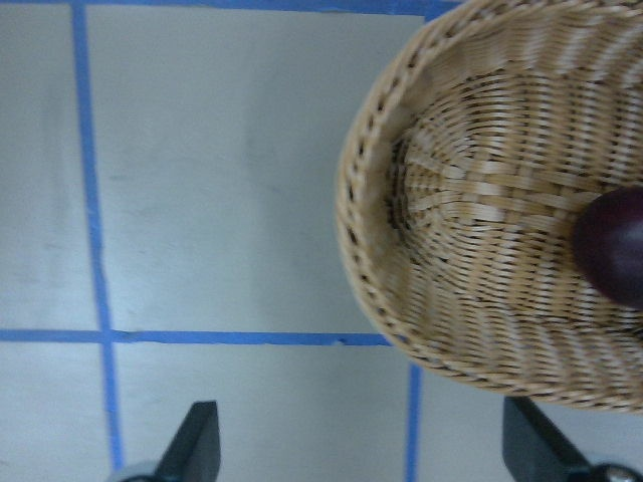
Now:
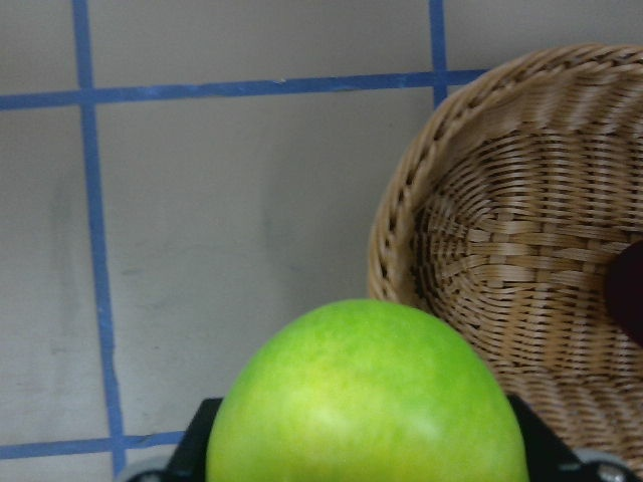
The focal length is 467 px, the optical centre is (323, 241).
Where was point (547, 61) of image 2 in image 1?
out of view
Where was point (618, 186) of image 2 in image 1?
[599, 136]
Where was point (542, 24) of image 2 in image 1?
out of view
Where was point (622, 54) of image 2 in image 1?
out of view
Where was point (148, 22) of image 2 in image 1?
out of view
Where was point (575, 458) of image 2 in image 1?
on the gripper
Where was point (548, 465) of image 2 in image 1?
on the gripper
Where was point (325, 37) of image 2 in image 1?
out of view
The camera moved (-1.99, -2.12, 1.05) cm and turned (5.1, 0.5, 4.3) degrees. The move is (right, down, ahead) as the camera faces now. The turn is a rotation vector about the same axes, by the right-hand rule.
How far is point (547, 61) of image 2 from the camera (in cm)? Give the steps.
In image 1: out of view, so can't triangulate
Depth by eye ≈ 25.1 cm
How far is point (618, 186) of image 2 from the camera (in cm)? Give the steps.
In image 1: (599, 136)
Lens distortion: small
Corrected for the turn = (599, 136) rotated by (-5.1, -0.5, -4.3) degrees = (582, 160)
Shift in x = 582 - 618 = -36 px
Pixels from centre = 582 - 323 = 259 px
Depth = (focal length · move right - pixels from centre · move ahead) / shift = (467 · (-1.99) - 259 · 1.05) / (-36) = (-929.33 - 271.95) / (-36) = -1201.28 / (-36) = 33.4 cm
